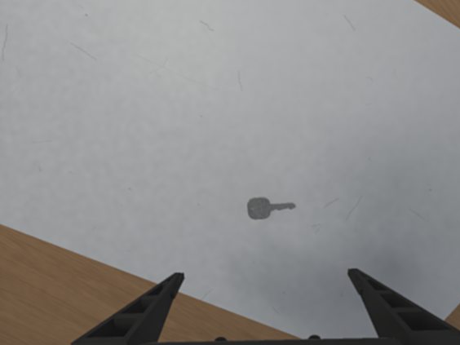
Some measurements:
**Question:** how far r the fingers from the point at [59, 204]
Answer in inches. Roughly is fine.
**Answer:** 10

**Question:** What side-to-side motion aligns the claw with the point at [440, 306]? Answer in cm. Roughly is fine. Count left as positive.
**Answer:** -22

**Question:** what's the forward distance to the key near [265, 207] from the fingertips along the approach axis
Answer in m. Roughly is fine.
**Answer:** 0.11

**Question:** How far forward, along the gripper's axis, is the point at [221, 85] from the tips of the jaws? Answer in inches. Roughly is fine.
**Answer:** 4

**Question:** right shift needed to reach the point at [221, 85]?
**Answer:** no

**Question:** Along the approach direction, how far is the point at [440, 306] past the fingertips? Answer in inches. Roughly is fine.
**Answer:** 5

